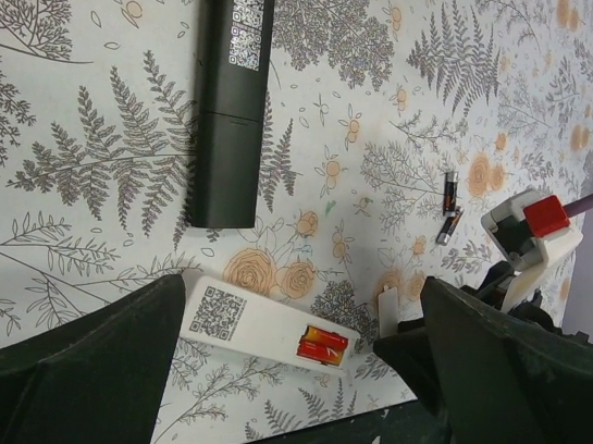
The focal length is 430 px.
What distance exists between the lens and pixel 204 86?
22.8 centimetres

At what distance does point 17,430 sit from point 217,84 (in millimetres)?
191

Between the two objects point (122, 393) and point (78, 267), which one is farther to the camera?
point (78, 267)

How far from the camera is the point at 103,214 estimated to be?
211 millimetres

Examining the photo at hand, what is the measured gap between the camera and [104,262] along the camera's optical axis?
0.21m

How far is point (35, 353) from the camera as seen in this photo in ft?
0.27

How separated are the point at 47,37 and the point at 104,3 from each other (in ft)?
0.10

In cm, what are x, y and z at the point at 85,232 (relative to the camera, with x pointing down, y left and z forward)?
(0.5, 10.1, 20.6)

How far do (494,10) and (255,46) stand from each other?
0.31 meters

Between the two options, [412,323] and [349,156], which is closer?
[349,156]

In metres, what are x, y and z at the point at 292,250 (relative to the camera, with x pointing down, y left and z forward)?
(0.020, 0.003, 0.291)

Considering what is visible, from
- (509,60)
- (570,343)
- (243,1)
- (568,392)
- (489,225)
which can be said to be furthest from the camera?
(509,60)

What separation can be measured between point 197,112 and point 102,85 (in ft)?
0.16

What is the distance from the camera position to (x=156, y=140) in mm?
223

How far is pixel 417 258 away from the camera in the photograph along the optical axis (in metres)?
0.39

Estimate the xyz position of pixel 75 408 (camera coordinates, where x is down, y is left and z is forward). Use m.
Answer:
(0.036, 0.042, 0.081)

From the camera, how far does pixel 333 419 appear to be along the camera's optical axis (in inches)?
13.46

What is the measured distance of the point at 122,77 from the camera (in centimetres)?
20.8

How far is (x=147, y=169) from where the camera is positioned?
22.1 centimetres

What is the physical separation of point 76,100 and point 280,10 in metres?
0.13

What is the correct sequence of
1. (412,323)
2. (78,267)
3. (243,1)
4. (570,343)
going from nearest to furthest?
(570,343) < (78,267) < (243,1) < (412,323)

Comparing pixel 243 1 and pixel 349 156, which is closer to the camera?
pixel 243 1

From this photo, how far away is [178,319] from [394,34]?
0.28 meters
